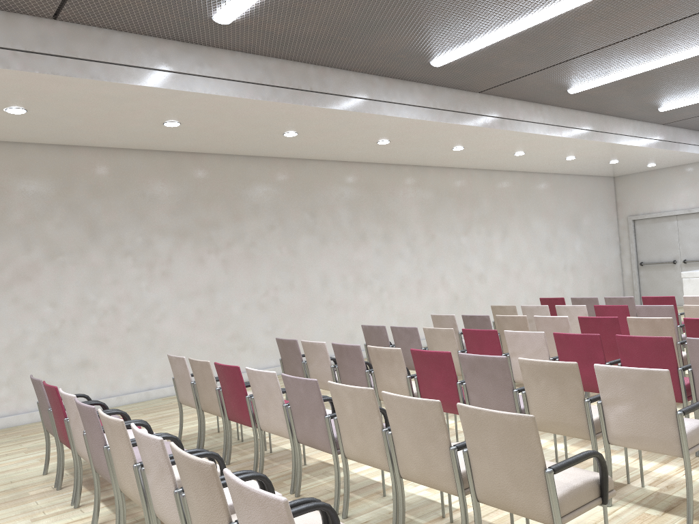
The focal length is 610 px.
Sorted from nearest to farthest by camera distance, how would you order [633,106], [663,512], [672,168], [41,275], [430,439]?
1. [430,439]
2. [663,512]
3. [41,275]
4. [633,106]
5. [672,168]

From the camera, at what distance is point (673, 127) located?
1249 centimetres

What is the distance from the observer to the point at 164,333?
339 inches

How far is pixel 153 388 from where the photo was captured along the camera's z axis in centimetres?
846

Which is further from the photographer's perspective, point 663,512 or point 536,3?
point 536,3

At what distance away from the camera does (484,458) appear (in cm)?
288

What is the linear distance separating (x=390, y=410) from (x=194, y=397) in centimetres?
292

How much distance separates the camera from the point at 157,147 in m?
8.45

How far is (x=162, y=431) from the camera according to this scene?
653 cm

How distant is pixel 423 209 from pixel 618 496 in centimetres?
839

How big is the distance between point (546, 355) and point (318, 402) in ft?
8.14

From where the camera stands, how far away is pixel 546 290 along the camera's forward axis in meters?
14.1

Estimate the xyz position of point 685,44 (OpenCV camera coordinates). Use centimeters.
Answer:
(410, -266, 740)

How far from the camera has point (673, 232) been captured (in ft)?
49.8

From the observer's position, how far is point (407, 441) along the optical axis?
328 cm

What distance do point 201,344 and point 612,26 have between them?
6731mm

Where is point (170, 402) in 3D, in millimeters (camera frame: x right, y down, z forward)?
(-2401, 1872, 8111)

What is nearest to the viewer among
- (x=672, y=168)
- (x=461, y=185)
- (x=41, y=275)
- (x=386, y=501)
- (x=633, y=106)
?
(x=386, y=501)

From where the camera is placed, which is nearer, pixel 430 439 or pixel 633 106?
pixel 430 439

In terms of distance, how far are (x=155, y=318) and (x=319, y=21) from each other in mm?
4785

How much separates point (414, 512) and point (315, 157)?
721cm

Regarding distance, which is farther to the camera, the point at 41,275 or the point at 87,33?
the point at 41,275

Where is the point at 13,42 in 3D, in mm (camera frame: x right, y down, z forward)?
(-2867, -1876, 5162)
